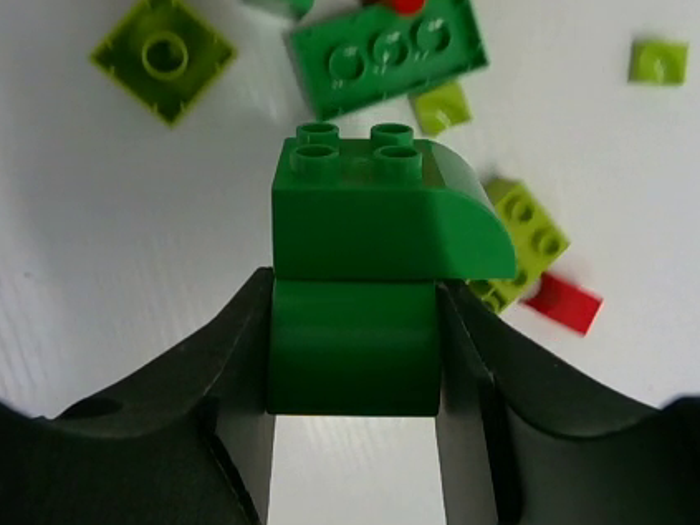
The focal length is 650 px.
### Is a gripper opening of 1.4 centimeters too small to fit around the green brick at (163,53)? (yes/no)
yes

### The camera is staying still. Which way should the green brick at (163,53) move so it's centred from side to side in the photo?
right

